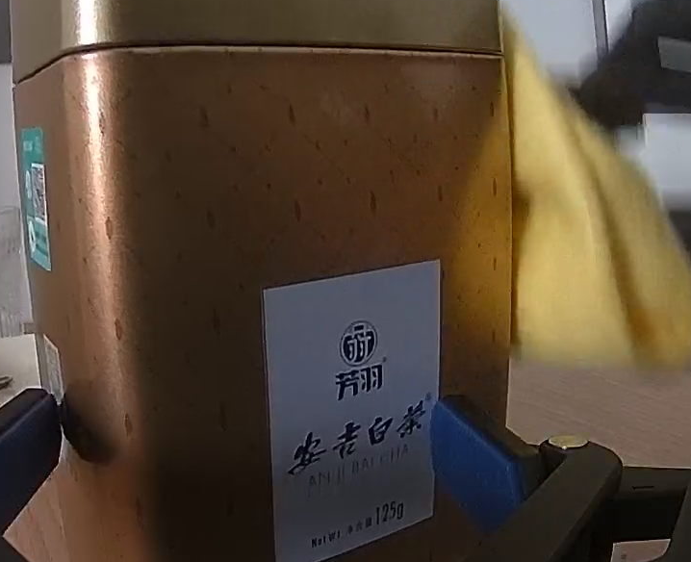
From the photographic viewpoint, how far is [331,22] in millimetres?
114

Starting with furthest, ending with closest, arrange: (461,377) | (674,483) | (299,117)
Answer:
(461,377) > (299,117) > (674,483)

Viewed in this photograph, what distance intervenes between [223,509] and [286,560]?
0.054 feet

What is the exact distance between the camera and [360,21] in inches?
4.60

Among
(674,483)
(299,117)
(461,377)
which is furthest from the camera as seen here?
(461,377)

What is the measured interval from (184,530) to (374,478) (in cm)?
3.6

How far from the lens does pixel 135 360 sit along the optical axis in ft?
0.348

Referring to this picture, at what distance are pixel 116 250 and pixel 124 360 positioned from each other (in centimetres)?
1.7

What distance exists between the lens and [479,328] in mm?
139

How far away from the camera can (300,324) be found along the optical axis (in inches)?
4.67

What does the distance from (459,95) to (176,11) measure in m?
0.055

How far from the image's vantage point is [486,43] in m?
0.133

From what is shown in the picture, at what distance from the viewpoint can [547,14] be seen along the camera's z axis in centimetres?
64.6

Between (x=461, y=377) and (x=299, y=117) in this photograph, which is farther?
(x=461, y=377)

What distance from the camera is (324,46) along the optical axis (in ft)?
0.373

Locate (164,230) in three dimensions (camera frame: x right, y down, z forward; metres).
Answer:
(-0.026, -0.007, 0.105)

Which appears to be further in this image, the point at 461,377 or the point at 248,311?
the point at 461,377

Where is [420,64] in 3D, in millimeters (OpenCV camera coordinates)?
(14, -37, 125)

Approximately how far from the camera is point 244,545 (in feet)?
0.391

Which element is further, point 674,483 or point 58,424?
point 58,424

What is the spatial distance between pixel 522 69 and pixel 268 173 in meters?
0.059

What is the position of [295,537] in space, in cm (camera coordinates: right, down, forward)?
(-0.8, 4.5, 12.4)
